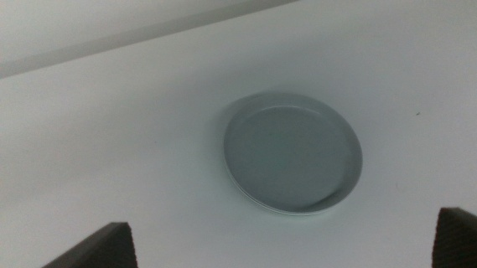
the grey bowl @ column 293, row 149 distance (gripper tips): 16.2 inches.
